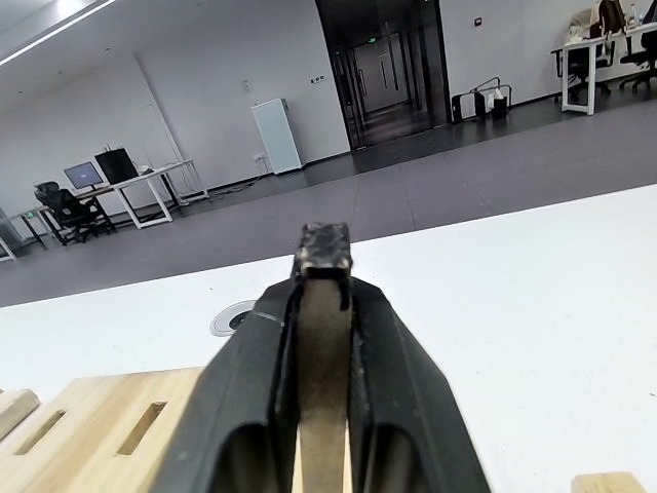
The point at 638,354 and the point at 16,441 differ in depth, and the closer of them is the point at 638,354.
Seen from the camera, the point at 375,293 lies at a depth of 7.9 centimetres.
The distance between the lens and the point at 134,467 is 16.1 centimetres.
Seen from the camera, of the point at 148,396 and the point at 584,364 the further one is the point at 148,396.
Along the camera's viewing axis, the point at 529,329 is 20.5 centimetres out.
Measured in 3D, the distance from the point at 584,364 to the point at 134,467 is 24.9 centimetres.
